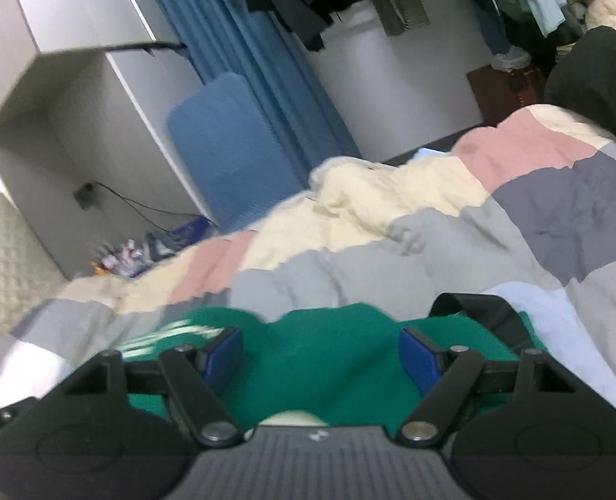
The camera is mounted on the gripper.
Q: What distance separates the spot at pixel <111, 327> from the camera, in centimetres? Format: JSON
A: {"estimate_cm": 65}
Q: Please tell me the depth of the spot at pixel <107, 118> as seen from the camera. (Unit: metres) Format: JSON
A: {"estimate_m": 1.09}
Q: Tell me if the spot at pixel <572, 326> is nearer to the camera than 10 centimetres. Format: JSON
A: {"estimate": false}
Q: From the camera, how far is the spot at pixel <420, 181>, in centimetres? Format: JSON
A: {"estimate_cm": 47}
